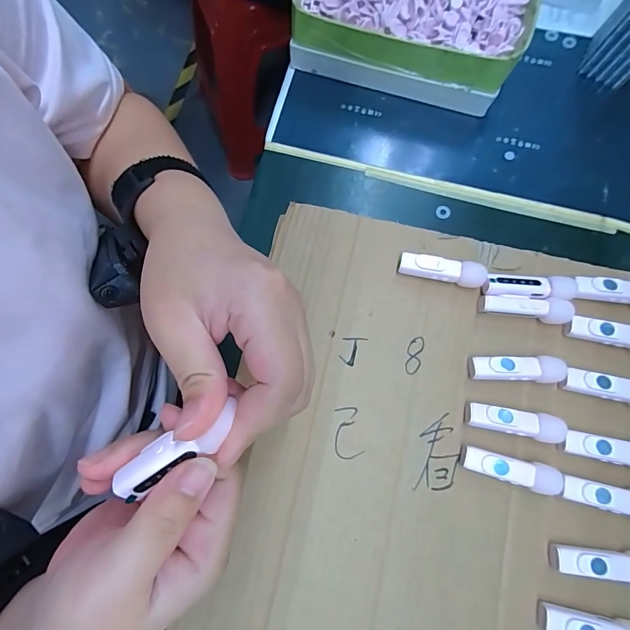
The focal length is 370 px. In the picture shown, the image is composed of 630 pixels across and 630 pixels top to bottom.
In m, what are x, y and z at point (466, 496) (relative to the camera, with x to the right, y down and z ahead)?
(0.105, 0.127, 0.265)

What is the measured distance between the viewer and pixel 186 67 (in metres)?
1.261

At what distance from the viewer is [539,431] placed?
0.869 feet

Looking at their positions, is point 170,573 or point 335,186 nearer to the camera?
point 170,573

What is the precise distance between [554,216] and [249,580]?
427 millimetres

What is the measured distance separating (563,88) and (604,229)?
0.562 feet

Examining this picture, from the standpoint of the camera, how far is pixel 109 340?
0.820 feet

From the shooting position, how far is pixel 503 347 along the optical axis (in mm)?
295

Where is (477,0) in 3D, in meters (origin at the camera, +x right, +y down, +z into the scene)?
(0.160, -0.312, 0.392)

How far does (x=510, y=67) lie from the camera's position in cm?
37.5

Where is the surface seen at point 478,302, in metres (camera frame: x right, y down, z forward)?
(0.126, -0.009, 0.301)

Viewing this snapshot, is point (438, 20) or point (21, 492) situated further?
point (438, 20)

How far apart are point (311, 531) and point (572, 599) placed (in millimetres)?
174

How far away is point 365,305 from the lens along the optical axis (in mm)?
300

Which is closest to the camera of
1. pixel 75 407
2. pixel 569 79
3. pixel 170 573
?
pixel 170 573

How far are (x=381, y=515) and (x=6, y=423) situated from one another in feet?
0.790

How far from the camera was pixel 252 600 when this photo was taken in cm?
24.3

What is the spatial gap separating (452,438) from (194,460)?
199mm

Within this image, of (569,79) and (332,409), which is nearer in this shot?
(332,409)

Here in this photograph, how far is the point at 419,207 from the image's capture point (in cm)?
40.0

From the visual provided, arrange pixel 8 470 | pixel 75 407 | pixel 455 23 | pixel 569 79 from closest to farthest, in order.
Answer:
1. pixel 8 470
2. pixel 75 407
3. pixel 455 23
4. pixel 569 79

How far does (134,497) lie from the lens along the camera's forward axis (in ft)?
0.499

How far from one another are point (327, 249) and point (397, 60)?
9.22 inches
